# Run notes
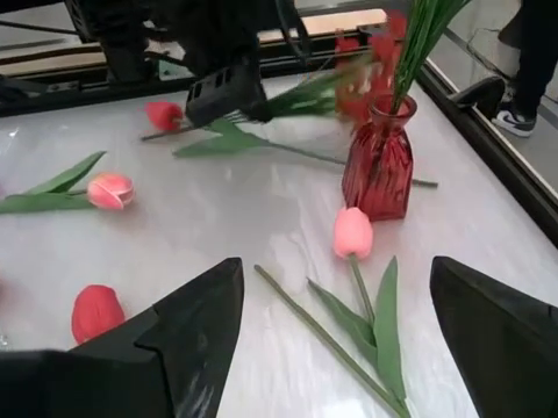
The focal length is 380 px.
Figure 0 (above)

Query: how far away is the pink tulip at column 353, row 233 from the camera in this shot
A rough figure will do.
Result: 31 centimeters
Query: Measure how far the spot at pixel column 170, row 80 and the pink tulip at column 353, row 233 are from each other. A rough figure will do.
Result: 33 centimeters
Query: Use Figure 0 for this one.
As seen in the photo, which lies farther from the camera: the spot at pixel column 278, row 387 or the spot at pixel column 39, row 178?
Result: The spot at pixel column 39, row 178
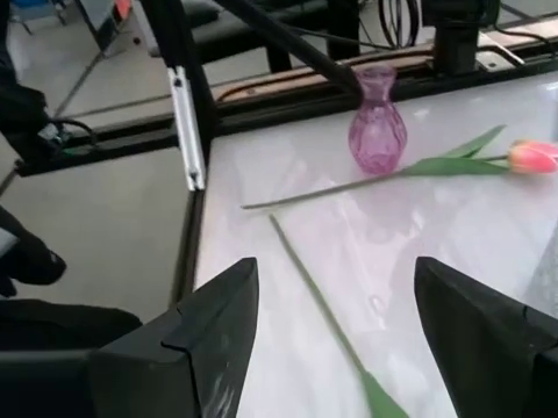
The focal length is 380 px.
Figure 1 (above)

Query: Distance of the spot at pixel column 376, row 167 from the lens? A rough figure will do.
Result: 40 centimeters
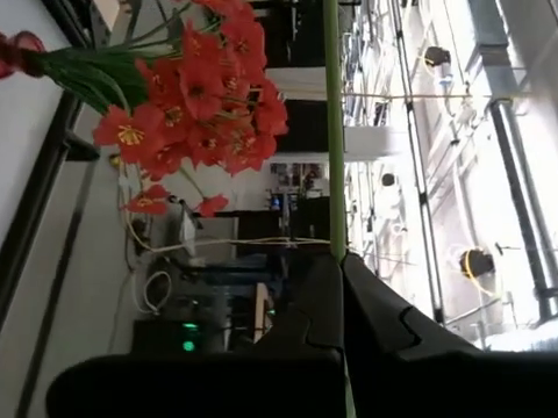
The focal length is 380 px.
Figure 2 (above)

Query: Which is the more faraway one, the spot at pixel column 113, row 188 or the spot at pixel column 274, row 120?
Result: The spot at pixel column 113, row 188
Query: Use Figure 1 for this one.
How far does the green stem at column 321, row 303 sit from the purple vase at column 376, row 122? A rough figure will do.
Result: 19 centimeters
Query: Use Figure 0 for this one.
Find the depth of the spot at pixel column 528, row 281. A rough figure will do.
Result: 30 centimeters
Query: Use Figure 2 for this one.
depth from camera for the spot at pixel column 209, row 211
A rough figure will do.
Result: 34 centimeters
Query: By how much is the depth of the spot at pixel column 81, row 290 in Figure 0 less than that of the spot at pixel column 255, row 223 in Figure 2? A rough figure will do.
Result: 283 centimeters
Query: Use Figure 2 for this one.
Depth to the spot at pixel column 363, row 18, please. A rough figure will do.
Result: 513 centimeters
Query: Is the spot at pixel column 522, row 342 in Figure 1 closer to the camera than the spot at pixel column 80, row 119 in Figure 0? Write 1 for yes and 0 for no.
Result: 1
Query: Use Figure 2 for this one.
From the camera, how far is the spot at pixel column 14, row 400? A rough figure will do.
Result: 152 centimeters
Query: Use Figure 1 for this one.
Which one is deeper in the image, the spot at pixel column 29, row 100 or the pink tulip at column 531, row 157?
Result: The spot at pixel column 29, row 100
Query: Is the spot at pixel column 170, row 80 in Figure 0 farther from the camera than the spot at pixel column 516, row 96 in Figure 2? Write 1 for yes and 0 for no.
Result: 0
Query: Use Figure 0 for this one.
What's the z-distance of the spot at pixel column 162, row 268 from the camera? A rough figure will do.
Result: 32 centimeters
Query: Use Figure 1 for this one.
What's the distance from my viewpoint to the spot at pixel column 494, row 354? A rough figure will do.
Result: 7 centimeters
